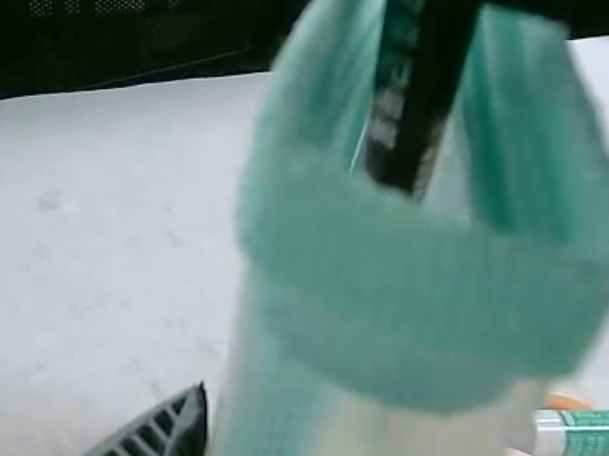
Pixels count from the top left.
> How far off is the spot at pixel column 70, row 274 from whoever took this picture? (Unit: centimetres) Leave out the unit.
35.5
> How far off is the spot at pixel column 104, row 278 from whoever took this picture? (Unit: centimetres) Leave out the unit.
35.6
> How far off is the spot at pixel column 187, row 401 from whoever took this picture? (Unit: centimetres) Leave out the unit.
12.7
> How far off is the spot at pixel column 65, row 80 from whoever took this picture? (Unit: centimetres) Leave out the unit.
67.5
